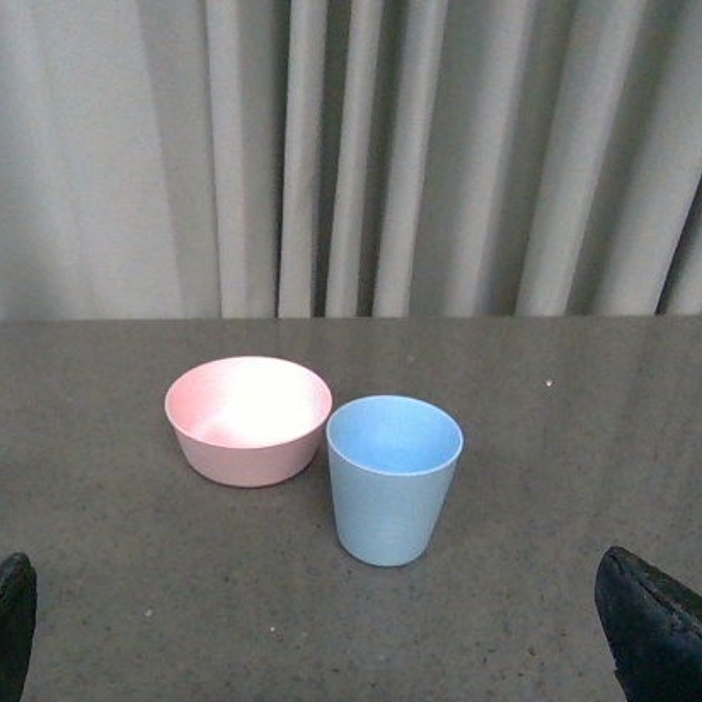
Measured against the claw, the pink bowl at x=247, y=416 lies left.
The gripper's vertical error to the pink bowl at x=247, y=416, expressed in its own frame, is 20 cm down.
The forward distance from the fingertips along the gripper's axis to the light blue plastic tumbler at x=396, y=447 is 29 cm.
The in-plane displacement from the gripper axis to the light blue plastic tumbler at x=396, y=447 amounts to 8 cm to the right and 16 cm down.
